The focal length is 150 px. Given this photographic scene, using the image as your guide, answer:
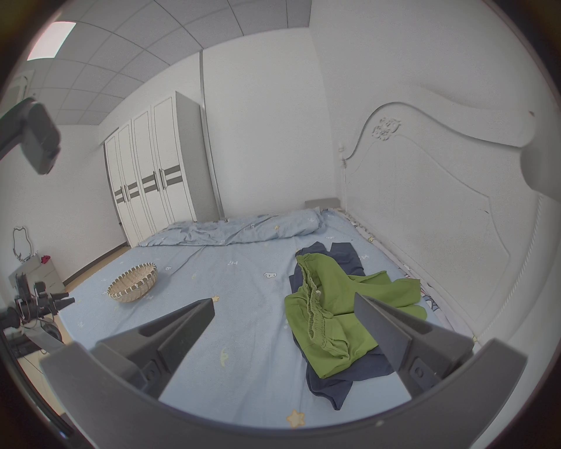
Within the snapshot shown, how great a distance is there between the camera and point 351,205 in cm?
111.1

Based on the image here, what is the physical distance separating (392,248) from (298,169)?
1.45 meters

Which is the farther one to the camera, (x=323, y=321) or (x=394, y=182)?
(x=394, y=182)

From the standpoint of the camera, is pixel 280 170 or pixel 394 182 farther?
pixel 280 170

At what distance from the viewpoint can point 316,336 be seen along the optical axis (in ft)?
0.87

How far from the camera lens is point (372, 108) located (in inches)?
21.30

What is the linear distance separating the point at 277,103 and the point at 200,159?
1.17 meters

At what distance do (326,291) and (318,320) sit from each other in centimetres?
10.4

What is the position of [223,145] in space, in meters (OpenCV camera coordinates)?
(-0.718, -1.022, 1.740)

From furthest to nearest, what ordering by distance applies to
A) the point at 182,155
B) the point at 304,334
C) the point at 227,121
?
1. the point at 227,121
2. the point at 182,155
3. the point at 304,334

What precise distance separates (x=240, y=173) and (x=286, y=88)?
1213mm

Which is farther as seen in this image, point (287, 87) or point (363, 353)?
point (287, 87)

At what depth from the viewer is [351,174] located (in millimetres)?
1028

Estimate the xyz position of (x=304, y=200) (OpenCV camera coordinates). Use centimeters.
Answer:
(30.9, -30.6, 188.7)

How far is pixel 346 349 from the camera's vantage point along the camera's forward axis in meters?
0.24

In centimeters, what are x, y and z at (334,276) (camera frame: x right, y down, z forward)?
(16.4, 15.6, 42.8)

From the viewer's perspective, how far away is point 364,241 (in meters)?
0.73

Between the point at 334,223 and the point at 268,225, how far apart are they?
460mm

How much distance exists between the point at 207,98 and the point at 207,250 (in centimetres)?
199.7

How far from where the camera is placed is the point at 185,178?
1400mm

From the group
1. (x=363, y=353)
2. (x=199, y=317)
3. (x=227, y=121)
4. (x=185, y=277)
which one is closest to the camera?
(x=199, y=317)

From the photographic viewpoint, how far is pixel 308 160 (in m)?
1.73

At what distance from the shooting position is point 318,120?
1.55 meters
